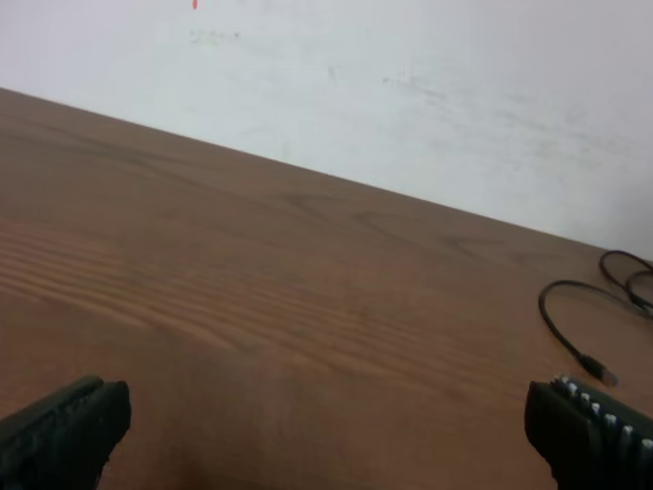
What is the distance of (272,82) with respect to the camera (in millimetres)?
563

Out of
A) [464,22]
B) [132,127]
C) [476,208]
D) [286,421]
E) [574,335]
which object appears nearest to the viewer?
[286,421]

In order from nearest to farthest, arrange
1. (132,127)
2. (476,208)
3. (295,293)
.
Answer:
(295,293), (132,127), (476,208)

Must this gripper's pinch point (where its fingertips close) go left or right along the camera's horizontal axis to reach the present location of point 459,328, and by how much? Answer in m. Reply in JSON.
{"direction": "right", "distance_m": 0.121}

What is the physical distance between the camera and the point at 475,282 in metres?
0.476

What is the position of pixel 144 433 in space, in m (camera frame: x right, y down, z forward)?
(-0.103, 0.107, 0.251)

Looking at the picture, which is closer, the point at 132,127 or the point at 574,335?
the point at 574,335

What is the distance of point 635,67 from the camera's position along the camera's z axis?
520 mm

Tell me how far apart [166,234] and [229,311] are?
0.371ft

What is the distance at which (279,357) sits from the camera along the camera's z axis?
12.72 inches

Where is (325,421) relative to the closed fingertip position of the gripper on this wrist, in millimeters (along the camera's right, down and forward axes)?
(-1, 81, 192)

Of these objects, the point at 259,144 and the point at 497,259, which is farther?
the point at 259,144

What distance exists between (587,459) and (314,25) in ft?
1.781

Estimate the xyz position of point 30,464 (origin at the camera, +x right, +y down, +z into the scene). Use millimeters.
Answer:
(-43, 32, 64)

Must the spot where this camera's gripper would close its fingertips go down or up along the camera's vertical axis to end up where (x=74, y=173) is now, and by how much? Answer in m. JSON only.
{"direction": "up", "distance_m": 0.108}

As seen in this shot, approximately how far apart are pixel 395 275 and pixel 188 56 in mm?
376

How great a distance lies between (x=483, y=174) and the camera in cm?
60.5

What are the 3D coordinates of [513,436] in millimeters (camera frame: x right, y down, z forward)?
(135, 138, 314)

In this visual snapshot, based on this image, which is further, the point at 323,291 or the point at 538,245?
the point at 538,245

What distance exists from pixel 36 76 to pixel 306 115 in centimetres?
36.1

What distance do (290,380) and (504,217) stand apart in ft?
1.482

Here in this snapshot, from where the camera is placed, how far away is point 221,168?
0.555m

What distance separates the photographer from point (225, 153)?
594 mm

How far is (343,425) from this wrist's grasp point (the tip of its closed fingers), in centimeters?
21.0

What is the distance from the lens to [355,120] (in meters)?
0.579

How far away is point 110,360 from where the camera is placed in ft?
0.936

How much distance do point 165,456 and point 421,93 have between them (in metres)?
0.486
